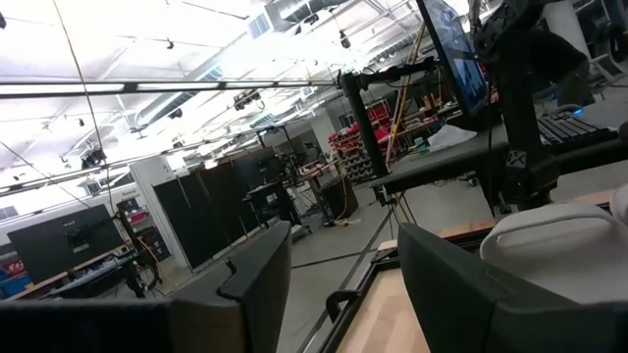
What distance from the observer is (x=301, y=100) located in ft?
18.389

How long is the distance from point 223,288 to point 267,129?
220.79 inches

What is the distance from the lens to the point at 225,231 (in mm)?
5480

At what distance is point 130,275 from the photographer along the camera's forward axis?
9.283ft

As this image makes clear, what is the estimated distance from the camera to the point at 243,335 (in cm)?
5.8

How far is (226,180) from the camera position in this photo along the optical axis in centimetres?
550.3

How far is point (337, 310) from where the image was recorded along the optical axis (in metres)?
0.705

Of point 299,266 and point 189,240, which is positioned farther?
point 189,240

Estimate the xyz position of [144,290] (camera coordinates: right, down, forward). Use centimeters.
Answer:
(-164.5, 106.6, 301.7)

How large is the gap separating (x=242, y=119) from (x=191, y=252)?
2.413 m

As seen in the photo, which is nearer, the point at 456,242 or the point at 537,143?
the point at 537,143

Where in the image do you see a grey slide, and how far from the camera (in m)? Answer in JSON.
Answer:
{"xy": [559, 235], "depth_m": 0.244}

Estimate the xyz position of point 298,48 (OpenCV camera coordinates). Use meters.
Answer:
(-0.291, -2.112, 5.123)

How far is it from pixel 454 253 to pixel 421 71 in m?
1.343

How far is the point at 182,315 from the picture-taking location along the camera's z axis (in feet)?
0.121

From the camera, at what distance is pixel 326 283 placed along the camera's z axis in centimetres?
317.7

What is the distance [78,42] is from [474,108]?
3909mm
